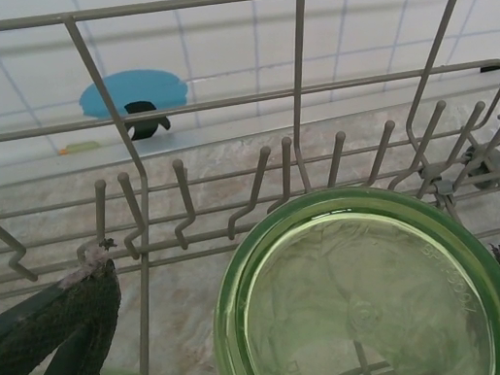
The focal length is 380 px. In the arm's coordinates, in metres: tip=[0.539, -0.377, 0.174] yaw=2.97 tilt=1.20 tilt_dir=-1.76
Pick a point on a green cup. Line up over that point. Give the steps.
Green cup: at (354, 281)
Spot straight below the gripper: (302, 277)
Gap right in the picture ≈ 0.011 m
Gap up in the picture ≈ -0.004 m
Picture right, in the arm's axes = (cos(yaw), sin(yaw)) = (cos(2.97), sin(2.97)) = (-0.985, 0.171)
Picture up, in the arm's axes = (-sin(yaw), cos(yaw)) = (-0.171, -0.985)
Move = gap right * picture right + gap up * picture up = 0.011 * (-0.985, 0.171) + (-0.004) * (-0.171, -0.985) = (-0.010, 0.006) m
Target = tip + move = (0.539, -0.377) + (-0.010, 0.006) = (0.529, -0.371) m
Length of the move = sqrt((-0.010)^2 + 0.006^2) = 0.012 m
Lined up to begin with (within 0.02 m)? 0.012 < 0.02, so yes
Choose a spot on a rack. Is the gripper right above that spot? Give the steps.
Rack: at (484, 168)
Spot straight below the gripper: (302, 277)
Gap right in the picture ≈ 0.142 m
Gap up in the picture ≈ 0.135 m
Picture right, in the arm's axes = (cos(yaw), sin(yaw)) = (cos(2.97), sin(2.97)) = (-0.985, 0.171)
Picture up, in the arm's axes = (-sin(yaw), cos(yaw)) = (-0.171, -0.985)
Move = gap right * picture right + gap up * picture up = 0.142 * (-0.985, 0.171) + 0.135 * (-0.171, -0.985) = (-0.163, -0.109) m
Target = tip + move = (0.539, -0.377) + (-0.163, -0.109) = (0.376, -0.486) m
Length of the move = sqrt((-0.163)^2 + (-0.109)^2) = 0.196 m
Lined up (within 0.02 m)? 0.196 >= 0.02, so no
